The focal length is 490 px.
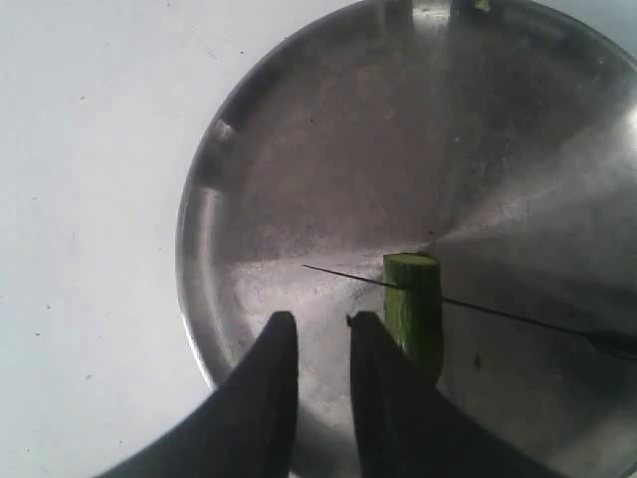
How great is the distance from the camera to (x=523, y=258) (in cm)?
24.1

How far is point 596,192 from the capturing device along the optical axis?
0.24 meters

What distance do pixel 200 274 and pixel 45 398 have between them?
10.5 centimetres

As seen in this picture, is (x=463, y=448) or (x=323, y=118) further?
(x=323, y=118)

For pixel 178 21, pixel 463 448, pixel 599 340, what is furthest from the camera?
pixel 178 21

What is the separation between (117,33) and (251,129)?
111 mm

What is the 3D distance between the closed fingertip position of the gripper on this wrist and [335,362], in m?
0.13

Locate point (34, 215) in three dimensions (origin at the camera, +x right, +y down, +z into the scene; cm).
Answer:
(-16.2, -0.1, 28.4)

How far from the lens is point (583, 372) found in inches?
9.02

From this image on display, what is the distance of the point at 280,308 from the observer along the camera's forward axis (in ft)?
0.82

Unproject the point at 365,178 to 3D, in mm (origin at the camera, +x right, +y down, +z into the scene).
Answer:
(26, -20, 257)

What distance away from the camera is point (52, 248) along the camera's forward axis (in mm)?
279

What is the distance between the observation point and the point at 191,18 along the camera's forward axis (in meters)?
0.29

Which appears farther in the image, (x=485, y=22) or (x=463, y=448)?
(x=485, y=22)

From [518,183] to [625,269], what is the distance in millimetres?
63

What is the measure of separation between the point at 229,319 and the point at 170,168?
0.301ft

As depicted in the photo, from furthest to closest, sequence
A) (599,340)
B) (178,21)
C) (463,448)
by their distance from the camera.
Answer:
1. (178,21)
2. (599,340)
3. (463,448)

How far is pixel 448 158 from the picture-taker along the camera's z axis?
25.4 cm

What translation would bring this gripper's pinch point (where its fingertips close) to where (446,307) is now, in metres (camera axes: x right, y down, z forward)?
(0.062, 0.013, 0.122)

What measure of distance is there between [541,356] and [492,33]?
161mm

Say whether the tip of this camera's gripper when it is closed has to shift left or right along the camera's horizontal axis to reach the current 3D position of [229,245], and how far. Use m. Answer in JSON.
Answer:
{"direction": "left", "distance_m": 0.048}

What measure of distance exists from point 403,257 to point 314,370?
0.236ft

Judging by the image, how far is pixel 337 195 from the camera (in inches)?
10.14

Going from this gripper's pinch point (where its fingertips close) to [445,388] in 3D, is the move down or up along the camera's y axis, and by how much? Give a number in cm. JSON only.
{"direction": "down", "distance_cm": 5.1}

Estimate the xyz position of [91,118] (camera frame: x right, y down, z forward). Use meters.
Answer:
(-0.133, -0.058, 0.291)

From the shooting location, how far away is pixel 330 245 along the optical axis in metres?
0.25

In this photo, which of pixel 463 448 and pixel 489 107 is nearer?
pixel 463 448
